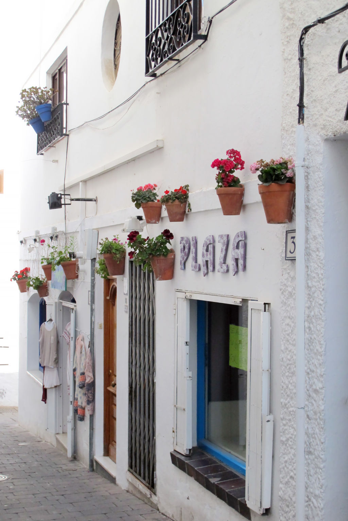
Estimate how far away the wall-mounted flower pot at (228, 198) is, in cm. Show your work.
Edge pixels: (230, 187), (230, 215)
Real size ~ 21.5 cm
Apparent size = 215 - 187 = 28 px
Focal length ~ 560 px
Distance = focal length * real size / apparent size = 560 * 21.5 / 28 = 430.0 cm
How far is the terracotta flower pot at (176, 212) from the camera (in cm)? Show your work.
Edge pixels: (164, 204), (186, 204)
Real size ~ 20.5 cm
Apparent size = 186 - 164 = 22 px
Distance = focal length * real size / apparent size = 560 * 20.5 / 22 = 521.8 cm
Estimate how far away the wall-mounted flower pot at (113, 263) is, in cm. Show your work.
Edge pixels: (103, 256), (125, 256)
Real size ~ 26.8 cm
Apparent size = 125 - 103 = 22 px
Distance = focal length * real size / apparent size = 560 * 26.8 / 22 = 682.2 cm
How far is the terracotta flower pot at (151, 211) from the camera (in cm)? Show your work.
Edge pixels: (151, 201), (151, 223)
Real size ~ 22.1 cm
Apparent size = 223 - 201 = 22 px
Distance = focal length * real size / apparent size = 560 * 22.1 / 22 = 562.5 cm
